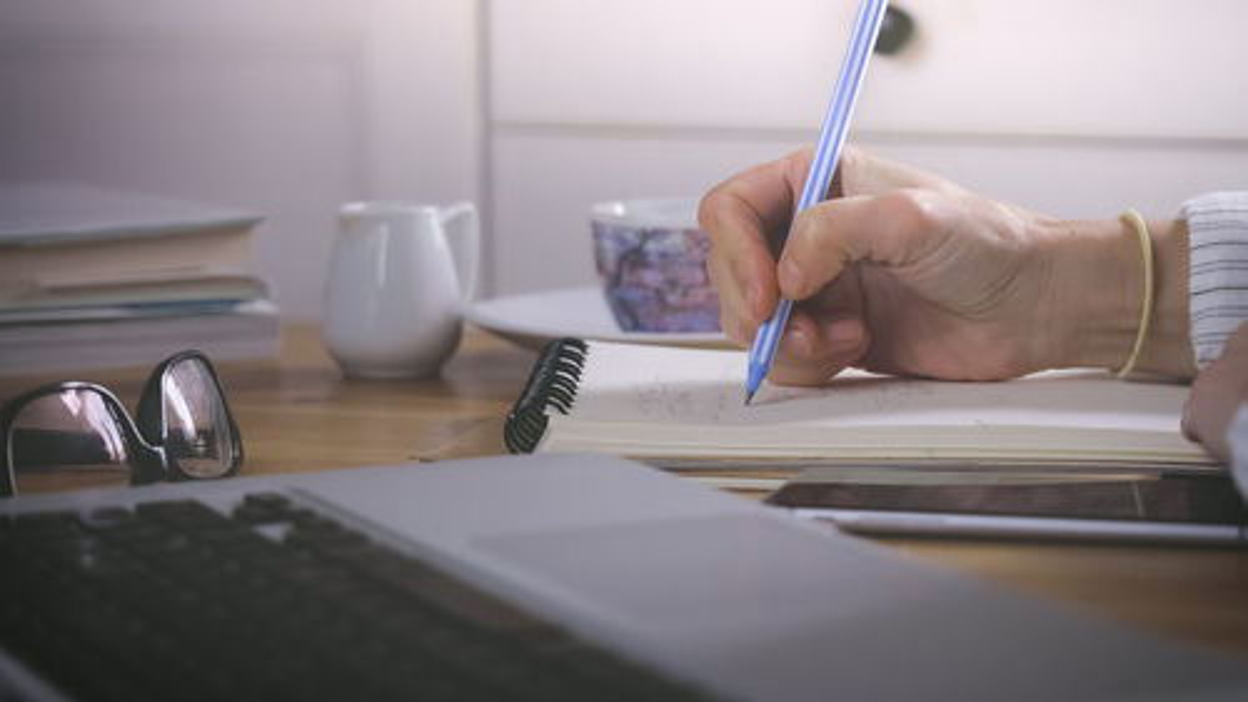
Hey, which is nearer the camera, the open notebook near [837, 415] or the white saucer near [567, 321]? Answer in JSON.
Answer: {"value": "open notebook"}
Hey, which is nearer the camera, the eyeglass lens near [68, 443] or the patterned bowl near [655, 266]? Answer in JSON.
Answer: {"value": "eyeglass lens"}
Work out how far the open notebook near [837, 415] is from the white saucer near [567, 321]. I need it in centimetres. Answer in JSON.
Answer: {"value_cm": 23.7}
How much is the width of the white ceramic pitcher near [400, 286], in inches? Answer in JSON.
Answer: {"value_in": 2.9}
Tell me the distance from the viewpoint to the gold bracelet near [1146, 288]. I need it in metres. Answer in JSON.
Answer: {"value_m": 0.896}
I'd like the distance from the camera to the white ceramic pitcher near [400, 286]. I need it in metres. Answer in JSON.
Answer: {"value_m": 0.988}
